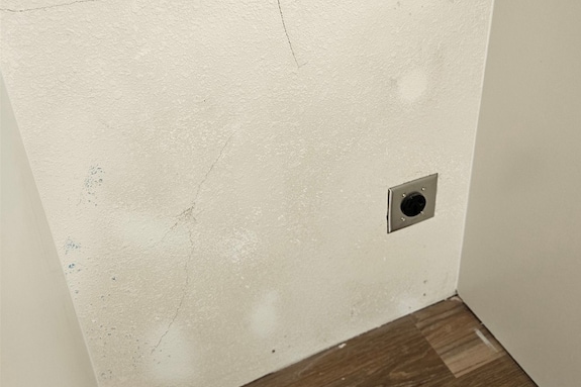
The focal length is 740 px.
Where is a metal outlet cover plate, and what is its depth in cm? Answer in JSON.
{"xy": [405, 193], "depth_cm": 156.2}
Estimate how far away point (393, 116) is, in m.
1.457
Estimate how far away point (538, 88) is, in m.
1.387
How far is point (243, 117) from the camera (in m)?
1.308
